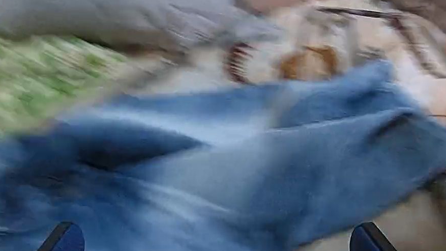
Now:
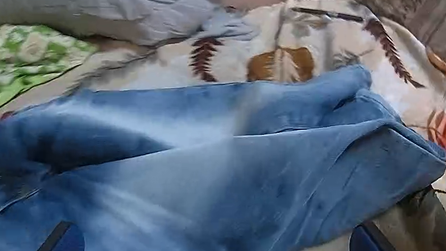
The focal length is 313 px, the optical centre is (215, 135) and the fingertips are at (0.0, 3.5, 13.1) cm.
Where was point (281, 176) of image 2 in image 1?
[312, 166]
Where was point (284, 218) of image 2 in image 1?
[317, 204]
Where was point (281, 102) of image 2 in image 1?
[310, 98]
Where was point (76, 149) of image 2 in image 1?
[121, 151]
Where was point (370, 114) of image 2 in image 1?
[390, 105]
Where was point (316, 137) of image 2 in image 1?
[341, 129]
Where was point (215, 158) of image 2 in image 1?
[251, 152]
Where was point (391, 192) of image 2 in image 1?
[413, 177]
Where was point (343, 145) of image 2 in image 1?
[366, 134]
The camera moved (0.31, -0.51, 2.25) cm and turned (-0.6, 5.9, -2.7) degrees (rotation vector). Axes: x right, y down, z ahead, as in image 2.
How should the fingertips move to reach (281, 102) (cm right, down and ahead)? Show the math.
Match in image 1: (310, 98)
Lens distortion: small
Corrected for the turn = (310, 98) rotated by (0.6, -5.9, 2.7) degrees = (278, 99)
Disparity in x = 278 - 281 = -3 px, too small to triangulate
Estimated depth: about 29.1 cm
Right of the camera = (x - centre x) * depth / focal length = (281 - 215) * 29.1 / 313 = 6.1 cm
Down from the camera = (y - centre y) * depth / focal length = (102 - 135) * 29.1 / 313 = -3.1 cm
From the fingertips = (right, down, depth) - fingertips = (6.1, -3.1, 29.1) - (0.0, 3.5, 13.1) = (6.1, -6.6, 16.0) cm
Between the fingers? no
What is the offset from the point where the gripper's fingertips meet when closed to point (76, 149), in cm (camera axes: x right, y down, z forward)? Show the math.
Match in image 1: (121, 151)
Lens distortion: too large to triangulate
Estimated depth: about 25.3 cm
Right of the camera: about -12.1 cm
Down from the camera: about 1.3 cm
From the fingertips = (right, down, depth) - fingertips = (-12.1, 1.3, 25.3) - (0.0, 3.5, 13.1) = (-12.1, -2.2, 12.2) cm
Between the fingers? no
